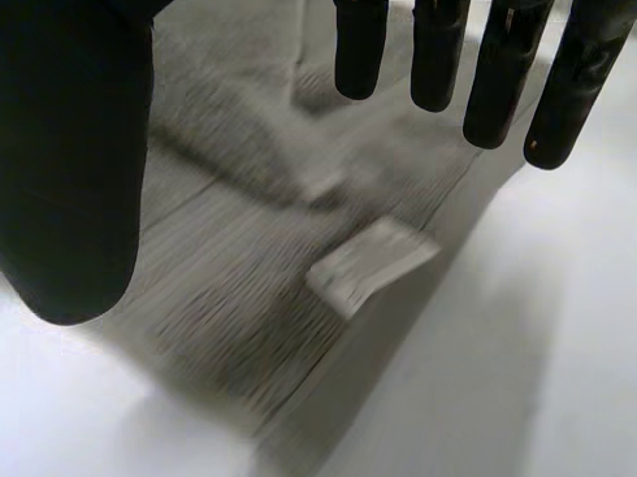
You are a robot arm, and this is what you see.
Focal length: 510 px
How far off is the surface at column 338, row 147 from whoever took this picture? Around 273 mm.
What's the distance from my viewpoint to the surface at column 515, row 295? Close to 207 mm.
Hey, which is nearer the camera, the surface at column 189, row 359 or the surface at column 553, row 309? I'd say the surface at column 189, row 359.
